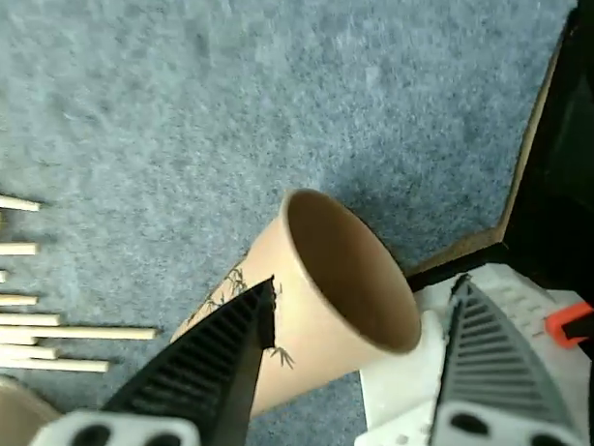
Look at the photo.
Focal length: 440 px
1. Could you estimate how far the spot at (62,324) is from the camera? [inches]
Close to 9.3 inches.
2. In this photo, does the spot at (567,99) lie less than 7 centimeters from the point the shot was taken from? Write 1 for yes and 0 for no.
0
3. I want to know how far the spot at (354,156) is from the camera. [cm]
18.9 centimeters, roughly.
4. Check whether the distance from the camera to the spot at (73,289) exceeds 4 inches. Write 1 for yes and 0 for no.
1
